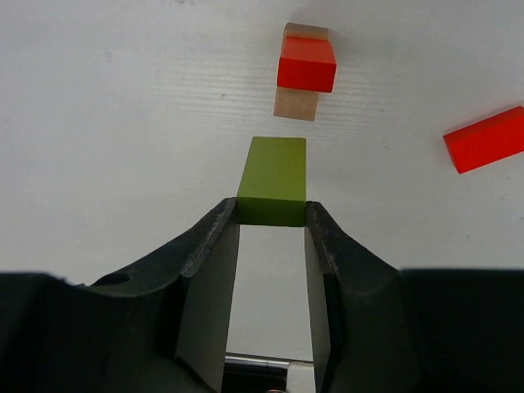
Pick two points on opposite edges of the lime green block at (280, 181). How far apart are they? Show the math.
Real span ≈ 2.5 cm
Edges: (241, 181), (306, 182)
Span in pixels = √((306 − 241)² + (182 − 181)²) = 65 px
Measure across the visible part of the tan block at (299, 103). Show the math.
Real span ≈ 2.4 cm
Edges: (276, 101), (316, 106)
Span in pixels = √((316 − 276)² + (106 − 101)²) = 40 px
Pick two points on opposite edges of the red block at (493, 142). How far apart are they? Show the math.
Real span ≈ 2.7 cm
Edges: (484, 120), (500, 159)
Span in pixels = √((500 − 484)² + (159 − 120)²) = 42 px
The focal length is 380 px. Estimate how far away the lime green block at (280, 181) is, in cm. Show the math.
Distance from the camera = focal length × real span / span in pixels = 380 × 2.5 / 65 = 14.6 cm
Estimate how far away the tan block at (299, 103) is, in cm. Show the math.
Distance from the camera = focal length × real span / span in pixels = 380 × 2.4 / 40 = 22.8 cm
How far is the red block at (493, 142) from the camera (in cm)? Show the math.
Distance from the camera = focal length × real span / span in pixels = 380 × 2.7 / 42 = 24.4 cm
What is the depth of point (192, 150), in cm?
26.8
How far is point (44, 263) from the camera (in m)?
0.335
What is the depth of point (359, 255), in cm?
8.9
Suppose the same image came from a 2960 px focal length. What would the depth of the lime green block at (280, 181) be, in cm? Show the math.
Distance from the camera = focal length × real span / span in pixels = 2960 × 2.5 / 65 = 113.8 cm
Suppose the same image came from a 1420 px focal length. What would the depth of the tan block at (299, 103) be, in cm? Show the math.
Distance from the camera = focal length × real span / span in pixels = 1420 × 2.4 / 40 = 85.2 cm
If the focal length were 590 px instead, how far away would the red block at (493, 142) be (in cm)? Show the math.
Distance from the camera = focal length × real span / span in pixels = 590 × 2.7 / 42 = 37.9 cm
